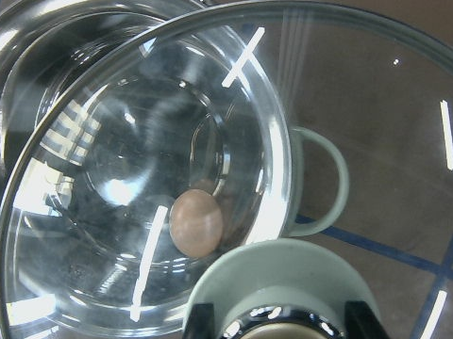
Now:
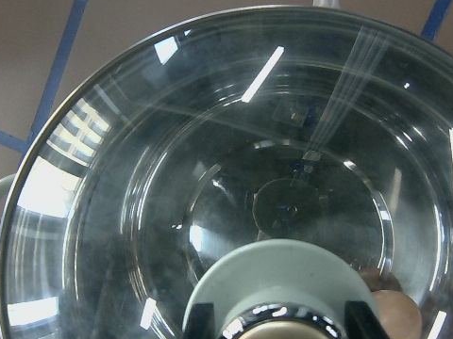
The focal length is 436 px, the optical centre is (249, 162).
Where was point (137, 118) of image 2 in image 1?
[18, 55]
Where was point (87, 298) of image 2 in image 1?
out of view
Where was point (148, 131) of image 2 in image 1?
[31, 66]
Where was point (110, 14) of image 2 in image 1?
out of view
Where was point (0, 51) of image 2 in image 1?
out of view
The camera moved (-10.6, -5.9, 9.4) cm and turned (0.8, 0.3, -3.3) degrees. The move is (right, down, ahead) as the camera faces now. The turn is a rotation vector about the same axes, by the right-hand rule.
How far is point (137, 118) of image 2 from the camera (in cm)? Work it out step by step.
In image 1: (18, 55)
Lens distortion: small
Corrected for the turn = (18, 55) rotated by (-0.8, -0.3, 3.3) degrees = (22, 48)
Shift in x = 22 - 137 = -115 px
Pixels from centre = 22 - 249 = -227 px
Depth = (focal length * move right - pixels from centre * move ahead) / shift = (436 * (-10.6) - (-227) * 9.4) / (-115) = (-4621.6 - (-2133.8)) / (-115) = -2487.8 / (-115) = 21.6 cm
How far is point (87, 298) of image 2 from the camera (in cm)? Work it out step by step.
In image 1: out of view, so can't triangulate
Depth by eye ~ 22.0 cm
